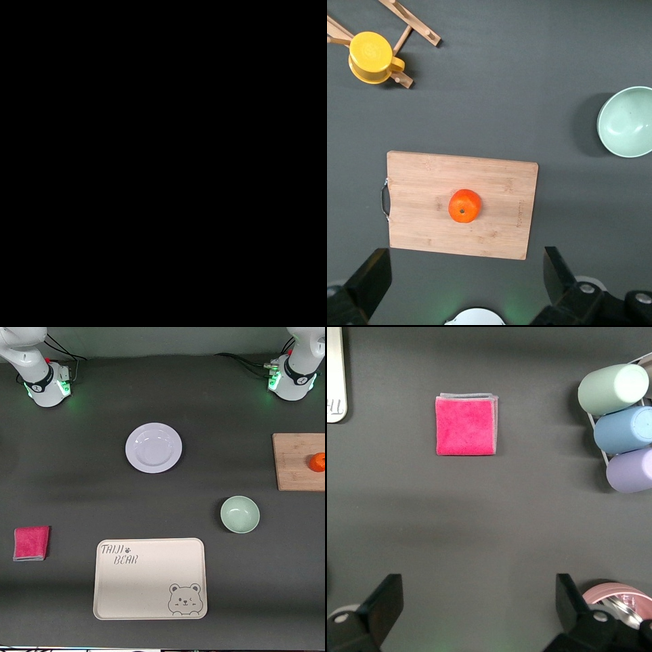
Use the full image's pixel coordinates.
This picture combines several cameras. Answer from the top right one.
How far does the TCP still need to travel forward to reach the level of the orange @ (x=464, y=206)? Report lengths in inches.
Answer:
Approximately 14.4in.
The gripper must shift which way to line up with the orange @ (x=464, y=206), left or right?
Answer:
Left.
